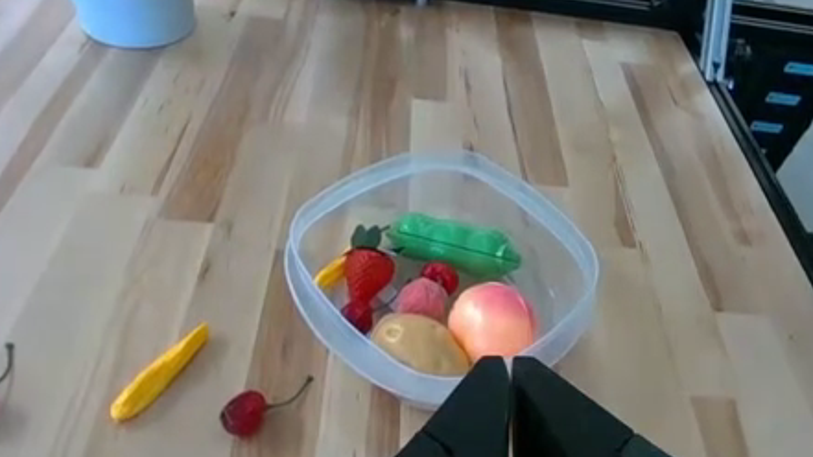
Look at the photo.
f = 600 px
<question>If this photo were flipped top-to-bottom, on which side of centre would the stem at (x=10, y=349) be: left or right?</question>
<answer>Left.</answer>
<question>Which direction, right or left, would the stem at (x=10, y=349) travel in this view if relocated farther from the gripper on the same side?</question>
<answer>Left.</answer>
